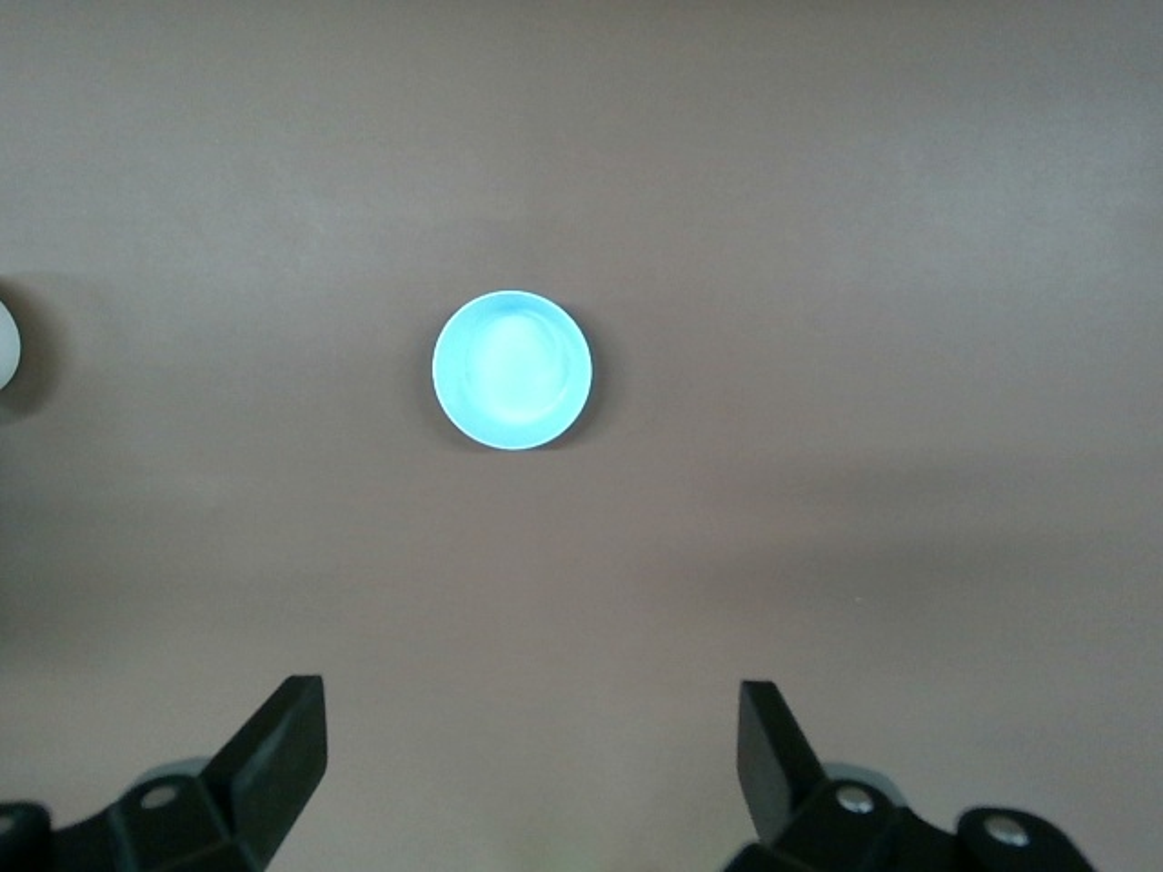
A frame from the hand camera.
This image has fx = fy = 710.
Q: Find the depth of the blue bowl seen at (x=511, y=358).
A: 56.8 centimeters
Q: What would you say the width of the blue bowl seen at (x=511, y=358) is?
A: 12.3 centimeters
